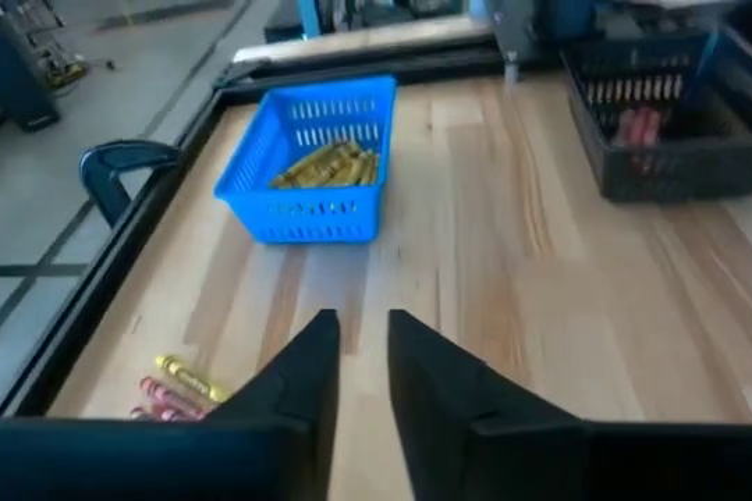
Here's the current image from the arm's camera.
Question: If the hand keeps moving straight where it points, how far until the fingertips are level with the yellow crayon seen at [170, 362], in cm?
Answer: 13.4

Question: If the hand keeps moving straight where it points, how far until the fingertips are level with the black basket seen at [695, 77], in cm?
Answer: 27.9

Question: If the hand keeps moving straight where it points, how far until the fingertips are level with the red crayon seen at [153, 388], in cm?
Answer: 12.0

Question: If the hand keeps moving straight where it points, how far until the fingertips are level with the blue basket seen at [309, 116], in cm?
Answer: 32.5

